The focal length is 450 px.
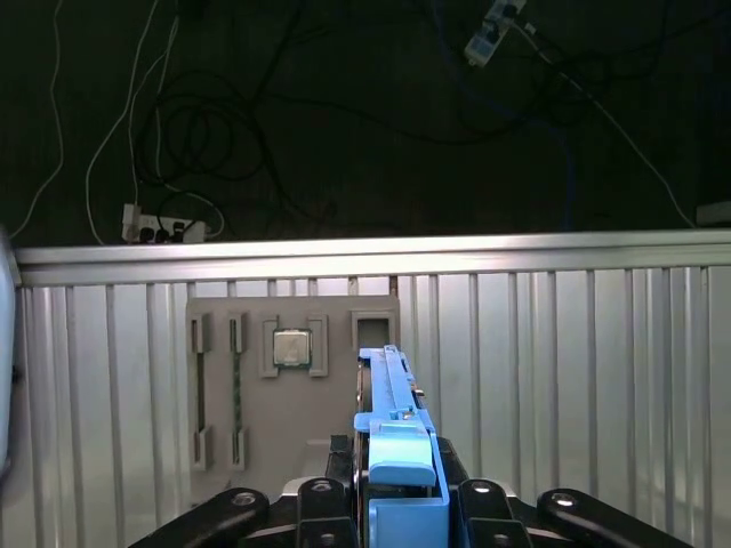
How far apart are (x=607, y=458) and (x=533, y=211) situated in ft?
3.12

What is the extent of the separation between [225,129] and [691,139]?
1.34 m

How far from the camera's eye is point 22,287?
43.4 cm

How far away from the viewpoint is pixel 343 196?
4.171ft

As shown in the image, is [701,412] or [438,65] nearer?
[701,412]

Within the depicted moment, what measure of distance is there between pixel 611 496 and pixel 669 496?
0.199 feet

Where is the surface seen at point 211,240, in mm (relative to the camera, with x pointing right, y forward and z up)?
(-432, 1267, 112)

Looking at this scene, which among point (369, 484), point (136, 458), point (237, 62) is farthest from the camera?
point (237, 62)

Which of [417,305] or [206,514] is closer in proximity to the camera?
[206,514]

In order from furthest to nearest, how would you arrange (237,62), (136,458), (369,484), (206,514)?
(237,62)
(136,458)
(369,484)
(206,514)

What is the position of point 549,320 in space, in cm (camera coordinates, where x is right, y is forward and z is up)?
(18.4, 45.0, -4.0)

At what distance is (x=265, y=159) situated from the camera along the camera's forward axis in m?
1.26

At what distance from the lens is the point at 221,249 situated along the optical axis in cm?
43.9

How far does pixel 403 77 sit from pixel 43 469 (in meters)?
1.20

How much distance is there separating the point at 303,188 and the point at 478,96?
22.05 inches

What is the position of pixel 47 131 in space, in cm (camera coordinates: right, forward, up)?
(-89.5, 125.6, 41.8)

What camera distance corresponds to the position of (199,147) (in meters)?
1.26

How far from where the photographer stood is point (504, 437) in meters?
0.45

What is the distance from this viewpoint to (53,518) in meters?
0.44

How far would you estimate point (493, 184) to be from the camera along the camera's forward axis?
4.222 ft

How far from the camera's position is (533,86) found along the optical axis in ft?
4.19

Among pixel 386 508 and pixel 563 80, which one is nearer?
pixel 386 508

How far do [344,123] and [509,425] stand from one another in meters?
1.02
